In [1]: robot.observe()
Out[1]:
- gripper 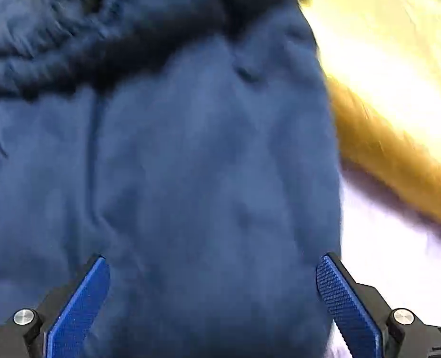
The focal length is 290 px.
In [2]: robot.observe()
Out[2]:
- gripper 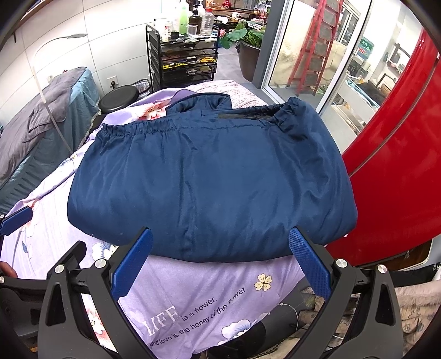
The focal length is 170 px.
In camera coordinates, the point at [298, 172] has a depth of 25 centimetres.
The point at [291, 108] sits 27 centimetres from the camera.
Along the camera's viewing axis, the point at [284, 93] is 188 centimetres out.
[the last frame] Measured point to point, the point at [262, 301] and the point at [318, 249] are 30 centimetres apart.
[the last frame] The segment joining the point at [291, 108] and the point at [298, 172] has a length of 12 centimetres.
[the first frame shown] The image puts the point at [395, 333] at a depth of 6 centimetres.
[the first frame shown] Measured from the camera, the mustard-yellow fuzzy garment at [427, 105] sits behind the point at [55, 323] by 11 centimetres.
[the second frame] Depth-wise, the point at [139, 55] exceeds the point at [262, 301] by 79 centimetres.
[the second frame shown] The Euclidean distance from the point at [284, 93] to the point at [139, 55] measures 174 centimetres.
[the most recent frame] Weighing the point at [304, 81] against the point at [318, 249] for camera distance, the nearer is the point at [318, 249].
